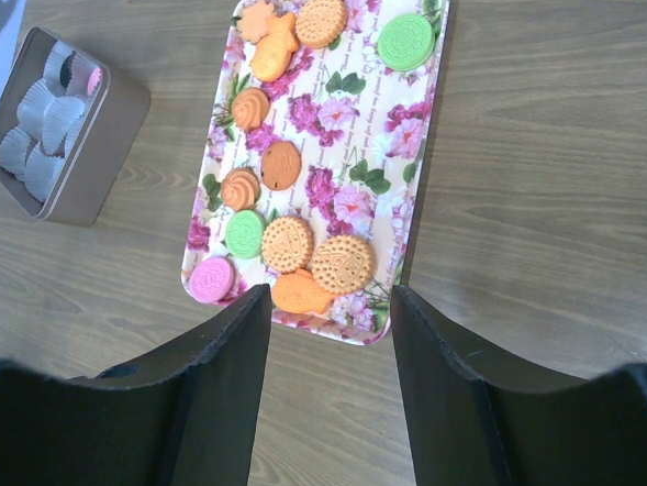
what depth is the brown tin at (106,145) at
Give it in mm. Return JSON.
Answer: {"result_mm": 481}
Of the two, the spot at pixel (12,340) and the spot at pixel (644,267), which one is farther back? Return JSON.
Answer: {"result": "spot at pixel (12,340)"}
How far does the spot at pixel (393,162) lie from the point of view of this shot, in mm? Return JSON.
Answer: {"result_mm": 333}
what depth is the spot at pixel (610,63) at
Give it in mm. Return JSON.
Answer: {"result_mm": 274}
